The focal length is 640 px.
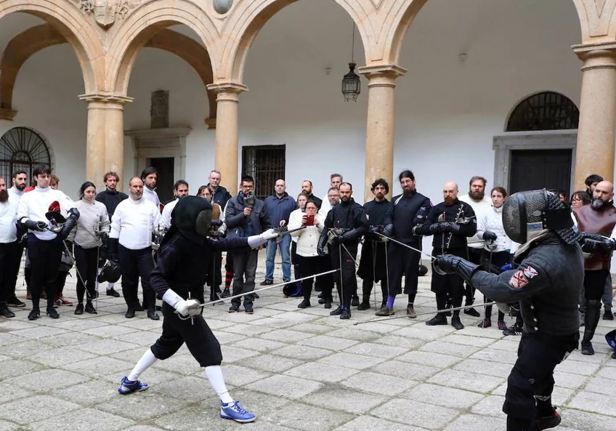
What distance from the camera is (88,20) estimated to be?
46.1ft

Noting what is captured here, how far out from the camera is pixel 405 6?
10724 millimetres

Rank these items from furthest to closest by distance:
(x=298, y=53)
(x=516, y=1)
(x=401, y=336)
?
(x=298, y=53)
(x=516, y=1)
(x=401, y=336)

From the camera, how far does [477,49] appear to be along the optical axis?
13.4 metres

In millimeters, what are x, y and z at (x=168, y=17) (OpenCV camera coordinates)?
(-2883, -4066, 13363)

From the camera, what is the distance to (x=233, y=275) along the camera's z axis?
28.0 ft

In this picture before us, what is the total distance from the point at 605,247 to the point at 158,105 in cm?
1467

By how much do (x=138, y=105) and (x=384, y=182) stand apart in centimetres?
1260

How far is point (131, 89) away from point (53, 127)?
2.48 meters

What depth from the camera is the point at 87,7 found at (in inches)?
551

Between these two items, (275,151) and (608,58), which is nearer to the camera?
(608,58)

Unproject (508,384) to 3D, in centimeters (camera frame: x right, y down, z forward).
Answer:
(106, 89, 339)

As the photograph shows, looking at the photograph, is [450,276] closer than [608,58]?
Yes

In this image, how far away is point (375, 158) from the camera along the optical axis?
36.6 ft

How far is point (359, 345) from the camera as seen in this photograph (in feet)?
21.0

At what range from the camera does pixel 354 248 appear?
823 centimetres

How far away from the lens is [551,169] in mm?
12819

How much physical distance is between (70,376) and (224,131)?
8.14m

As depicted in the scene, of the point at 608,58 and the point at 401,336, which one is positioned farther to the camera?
the point at 608,58

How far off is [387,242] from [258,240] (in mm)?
3687

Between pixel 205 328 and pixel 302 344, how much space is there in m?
2.27

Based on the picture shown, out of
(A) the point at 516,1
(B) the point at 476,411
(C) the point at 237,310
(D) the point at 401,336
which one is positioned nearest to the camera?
(B) the point at 476,411

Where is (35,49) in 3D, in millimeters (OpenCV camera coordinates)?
(-7137, -4338, 16949)
